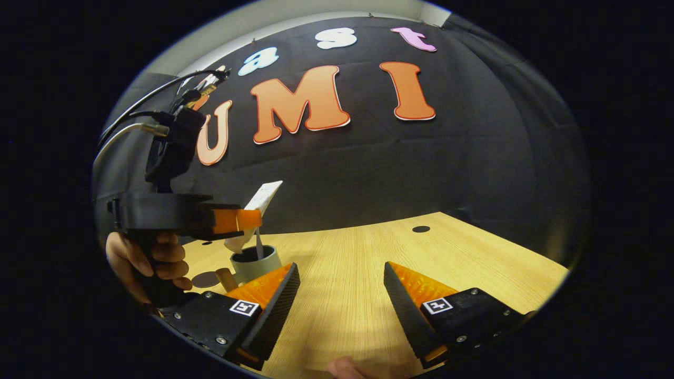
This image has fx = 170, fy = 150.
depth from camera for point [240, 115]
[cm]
52
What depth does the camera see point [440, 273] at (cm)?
21
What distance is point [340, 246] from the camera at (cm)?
42
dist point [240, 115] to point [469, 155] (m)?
0.91
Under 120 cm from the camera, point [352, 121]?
Yep
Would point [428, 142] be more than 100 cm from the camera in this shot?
Nope
